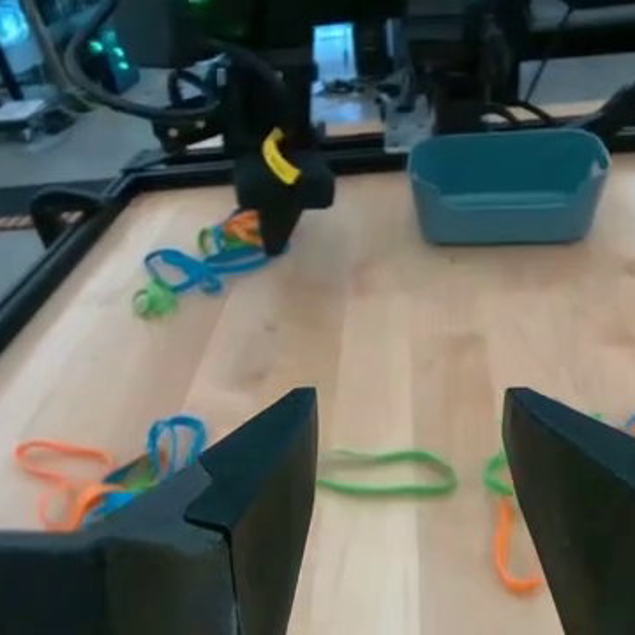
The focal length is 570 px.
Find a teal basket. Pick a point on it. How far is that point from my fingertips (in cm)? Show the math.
Where the fingertips would meet: at (415, 423), depth ≈ 11.0 cm
Teal basket: at (508, 186), depth ≈ 51.2 cm
Ahead = object depth − fingertip depth = 51.2 − 11.0 = 40.2 cm
Right of the fingertips ≈ 12.1 cm
Down from the fingertips ≈ -14.2 cm
Total distance = √(ahead² + right² + down²) = √(40.2² + 12.1² + (-14.2)²) = 44.3 cm
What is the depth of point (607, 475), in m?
0.072
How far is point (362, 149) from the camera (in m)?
0.624
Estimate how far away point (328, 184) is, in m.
0.356
